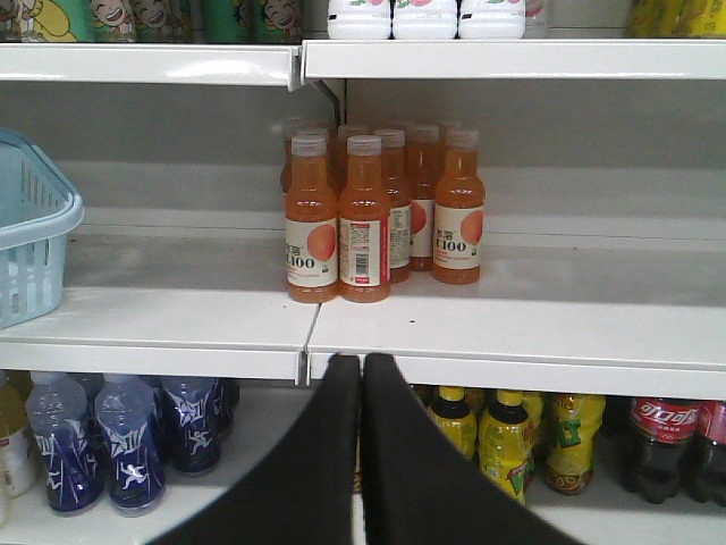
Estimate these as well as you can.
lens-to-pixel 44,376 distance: 703 mm.
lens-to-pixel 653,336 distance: 608 mm.
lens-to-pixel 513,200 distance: 860 mm.
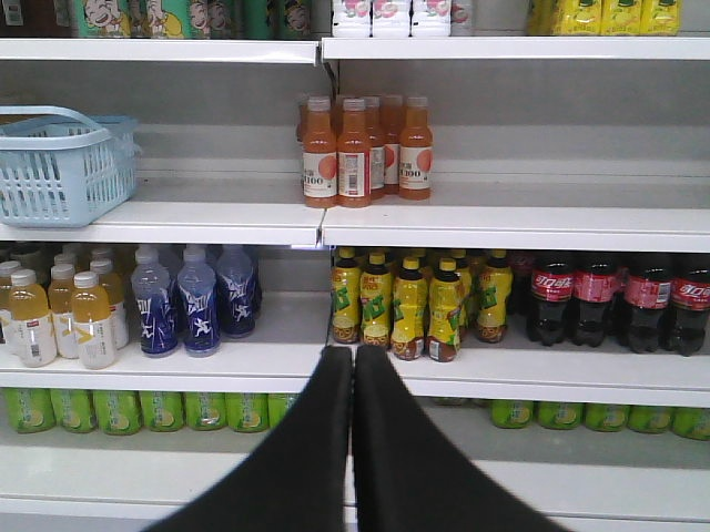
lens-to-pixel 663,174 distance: 1207 mm.
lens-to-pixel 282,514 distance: 63 mm.
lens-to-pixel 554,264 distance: 1099 mm.
